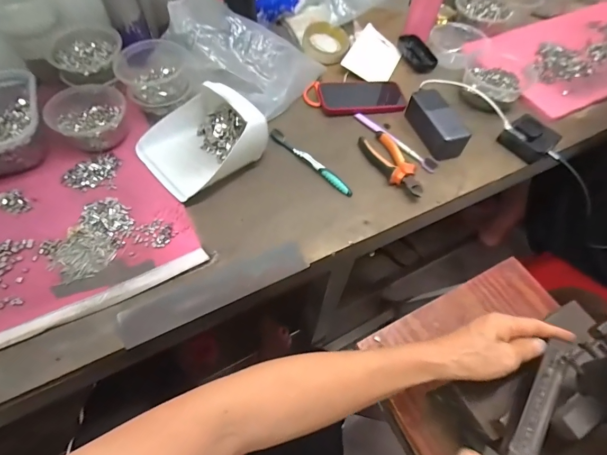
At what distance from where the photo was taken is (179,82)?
0.594m

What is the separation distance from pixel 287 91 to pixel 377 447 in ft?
3.486

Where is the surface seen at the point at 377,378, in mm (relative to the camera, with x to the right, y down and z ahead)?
(71, 144, 331)

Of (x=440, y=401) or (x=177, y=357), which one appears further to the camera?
(x=177, y=357)

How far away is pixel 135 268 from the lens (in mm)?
460

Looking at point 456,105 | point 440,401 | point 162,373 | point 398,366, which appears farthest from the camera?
point 456,105

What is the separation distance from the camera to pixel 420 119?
1.995 feet

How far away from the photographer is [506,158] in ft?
2.022

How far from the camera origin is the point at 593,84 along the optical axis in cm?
72.8

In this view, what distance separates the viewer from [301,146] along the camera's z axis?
0.604 m

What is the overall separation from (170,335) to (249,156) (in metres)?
0.283

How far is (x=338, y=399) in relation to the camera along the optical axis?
324 millimetres

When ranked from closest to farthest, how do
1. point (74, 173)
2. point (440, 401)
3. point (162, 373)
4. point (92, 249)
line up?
point (440, 401) → point (92, 249) → point (74, 173) → point (162, 373)

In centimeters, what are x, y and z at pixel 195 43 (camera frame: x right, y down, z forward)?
(-18.9, -32.1, 60.8)

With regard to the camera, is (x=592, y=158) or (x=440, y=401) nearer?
(x=440, y=401)

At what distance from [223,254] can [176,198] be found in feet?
0.369

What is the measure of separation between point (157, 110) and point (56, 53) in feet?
0.566

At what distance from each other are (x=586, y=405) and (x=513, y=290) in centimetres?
23.3

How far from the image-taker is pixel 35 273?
45.5 cm

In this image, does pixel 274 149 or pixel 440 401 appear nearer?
pixel 440 401

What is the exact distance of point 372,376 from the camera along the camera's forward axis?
329 mm

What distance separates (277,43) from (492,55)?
44.0 centimetres

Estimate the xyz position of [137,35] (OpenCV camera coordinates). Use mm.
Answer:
(-306, -354, 645)
